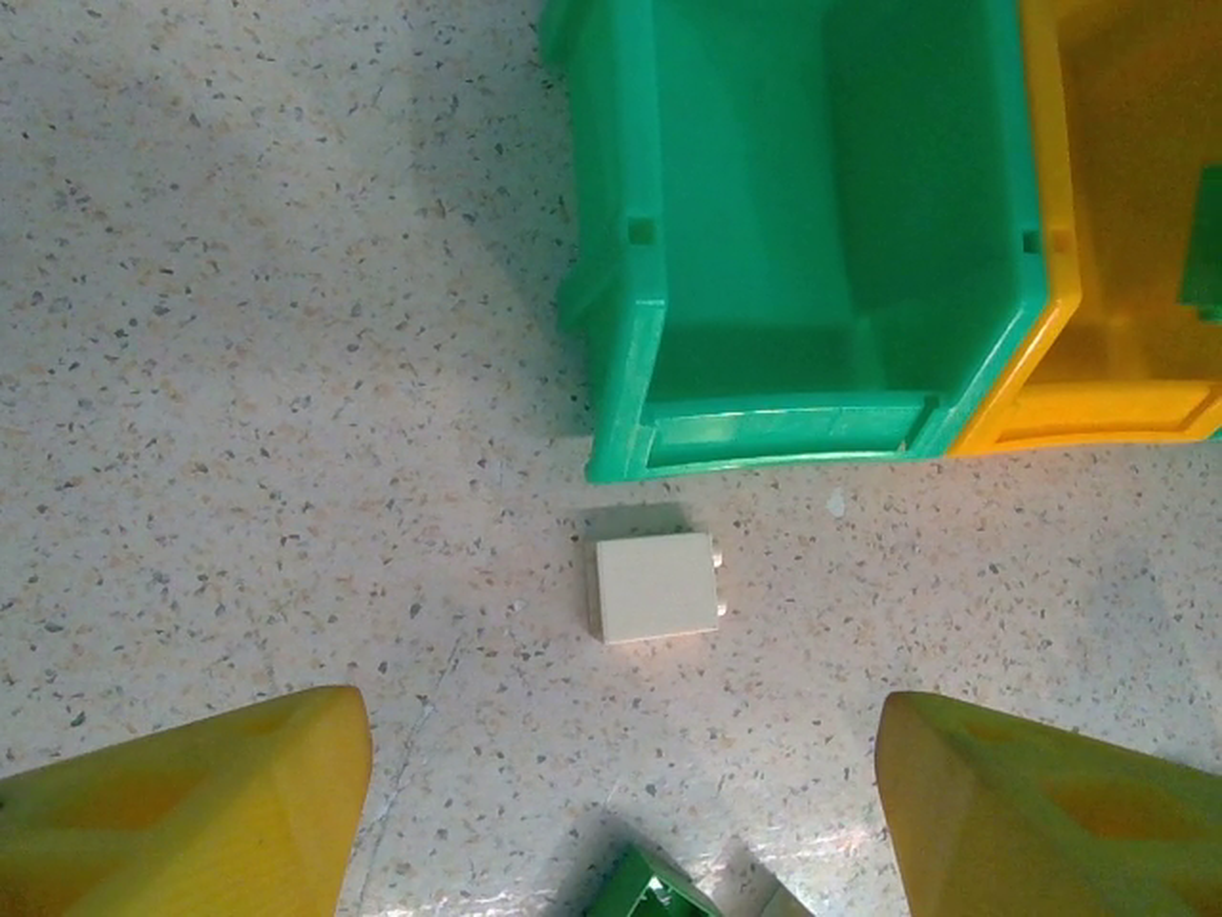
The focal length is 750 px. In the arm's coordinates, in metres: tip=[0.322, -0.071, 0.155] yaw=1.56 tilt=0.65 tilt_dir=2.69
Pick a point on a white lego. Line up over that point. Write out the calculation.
White lego: at (653, 587)
Where the gripper would land: (478, 615)
Offset right in the image ≈ 0.052 m
Offset up in the image ≈ 0.009 m
Image right, in the arm's axes = (cos(yaw), sin(yaw)) = (cos(1.56), sin(1.56)) = (0.011, 1.000)
Image up, in the arm's axes = (-sin(yaw), cos(yaw)) = (-1.000, 0.011)
Move = offset right × image right + offset up × image up = 0.052 × (0.011, 1.000) + 0.009 × (-1.000, 0.011) = (-0.008, 0.052) m
Target = tip + move = (0.322, -0.071) + (-0.008, 0.052) = (0.314, -0.019) m
Distance to move = √((-0.008)² + 0.052²) = 0.053 m
Already lined up (within 0.02 m)? 0.053 ≥ 0.02, so no
